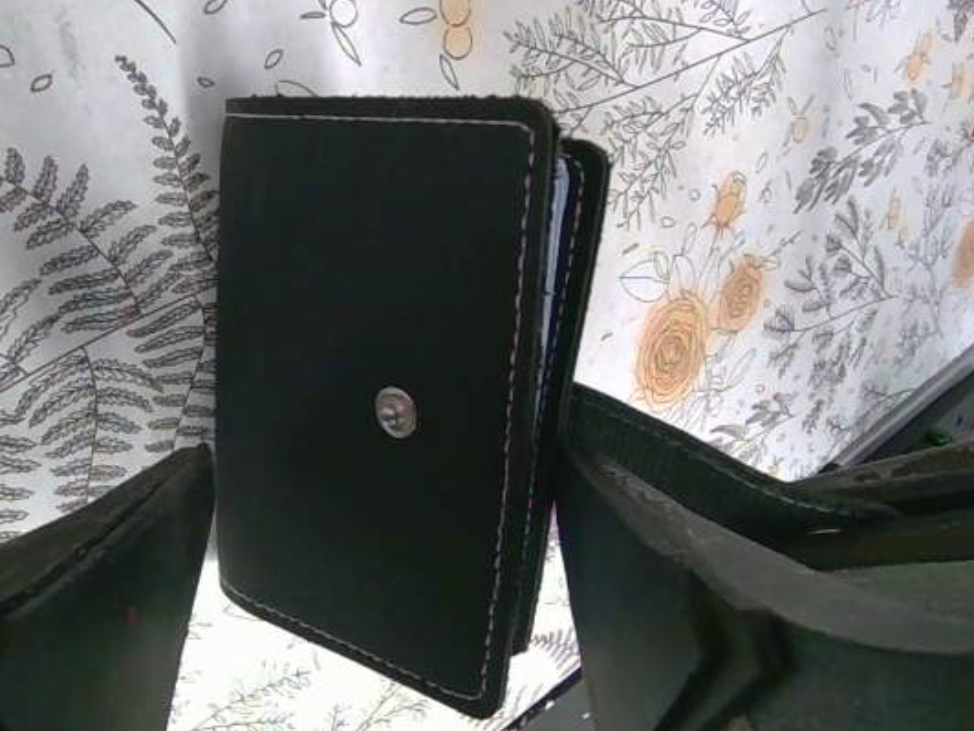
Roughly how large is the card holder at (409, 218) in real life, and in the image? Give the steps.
Physical size ≈ 10.5 cm
Edge pixels: (383, 675), (418, 99)
Apparent size = √((418 − 383)² + (675 − 99)²) = 577 px
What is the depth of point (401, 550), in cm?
14.0
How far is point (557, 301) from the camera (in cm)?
12.9
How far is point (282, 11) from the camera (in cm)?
16.2
